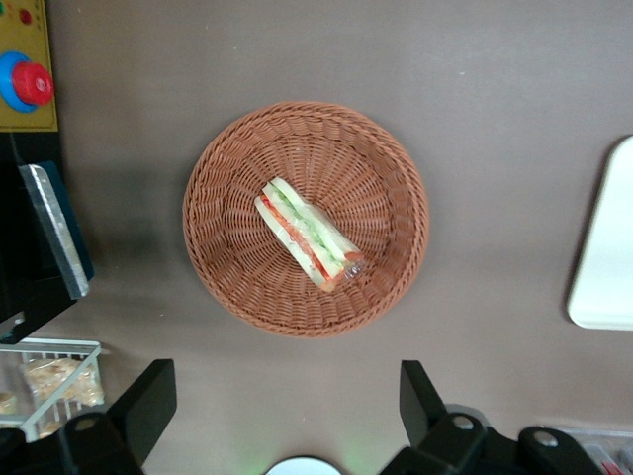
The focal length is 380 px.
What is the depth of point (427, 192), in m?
0.49
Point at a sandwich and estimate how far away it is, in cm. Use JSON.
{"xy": [323, 252], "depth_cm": 40.5}
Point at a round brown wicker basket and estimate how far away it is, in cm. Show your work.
Position in the image: (348, 167)
Opposite edges: (183, 219), (427, 219)
Span in pixels = 427 - 183 = 244 px
Real span ≈ 28.9 cm
Depth = focal length * real span / span in pixels = 380 * 28.9 / 244 = 45.0 cm
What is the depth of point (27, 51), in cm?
40.7
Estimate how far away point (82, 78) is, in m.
0.46
